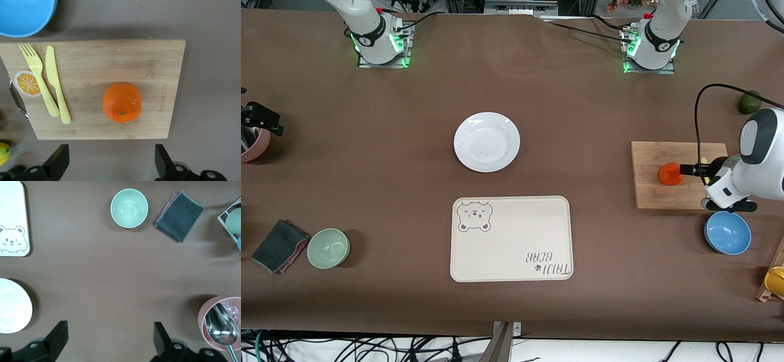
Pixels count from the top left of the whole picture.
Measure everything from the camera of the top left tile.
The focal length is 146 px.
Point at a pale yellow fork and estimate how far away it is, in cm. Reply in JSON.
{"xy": [38, 77], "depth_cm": 27.3}
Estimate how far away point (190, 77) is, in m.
0.296
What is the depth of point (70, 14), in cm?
24.0
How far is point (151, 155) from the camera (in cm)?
41.6
